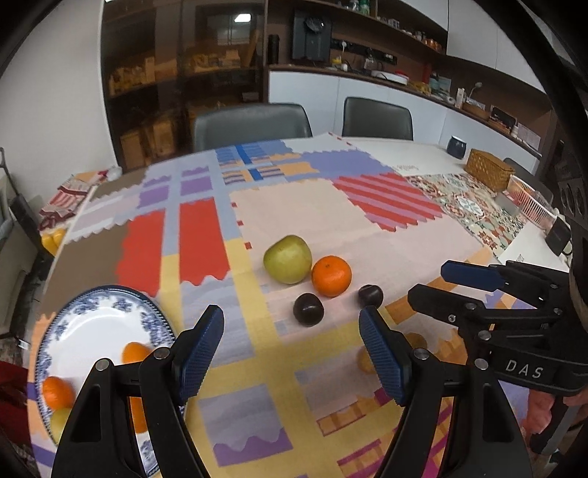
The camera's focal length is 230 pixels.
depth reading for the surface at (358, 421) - 14.0 cm
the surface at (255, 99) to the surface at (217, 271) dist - 129.8 cm
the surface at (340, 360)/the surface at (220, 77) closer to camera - the surface at (340, 360)
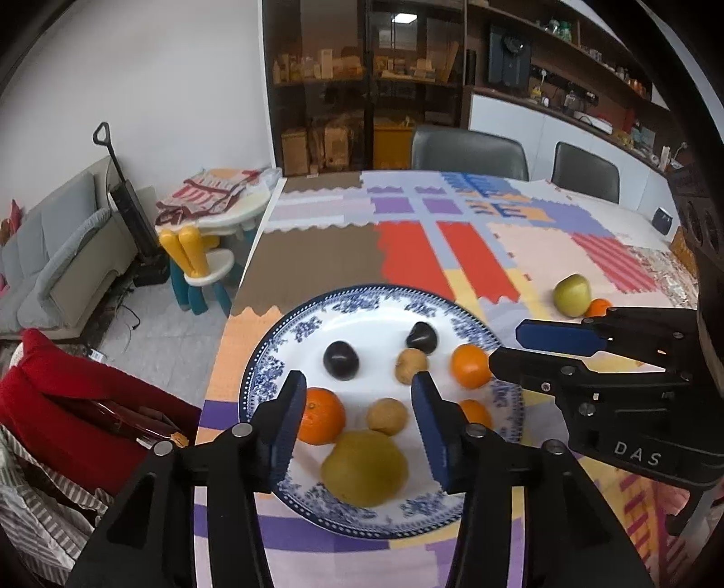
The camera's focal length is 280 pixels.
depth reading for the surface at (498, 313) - 27.0 cm
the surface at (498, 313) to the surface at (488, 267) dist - 8.2 cm
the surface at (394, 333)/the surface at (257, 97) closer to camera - the surface at (394, 333)
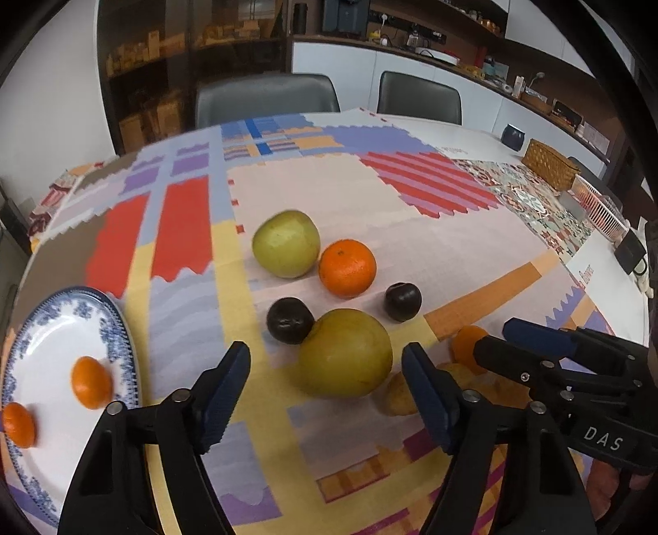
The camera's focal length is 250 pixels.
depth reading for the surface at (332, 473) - 11.0 cm
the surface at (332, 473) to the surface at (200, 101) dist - 69.0 cm
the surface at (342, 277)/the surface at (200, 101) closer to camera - the surface at (342, 277)
